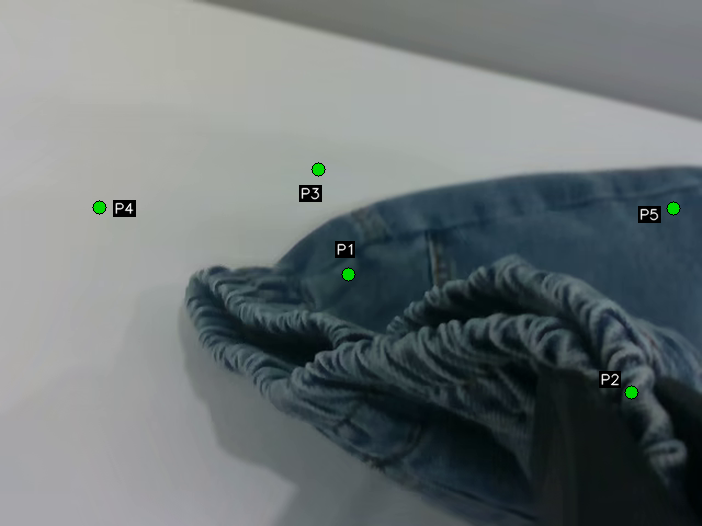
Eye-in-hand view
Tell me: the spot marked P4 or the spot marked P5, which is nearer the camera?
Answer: spot marked P4
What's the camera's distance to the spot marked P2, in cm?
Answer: 11.4
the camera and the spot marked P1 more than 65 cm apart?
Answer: no
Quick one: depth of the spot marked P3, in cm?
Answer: 34.8
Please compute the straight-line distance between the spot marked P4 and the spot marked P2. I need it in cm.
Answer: 25.6
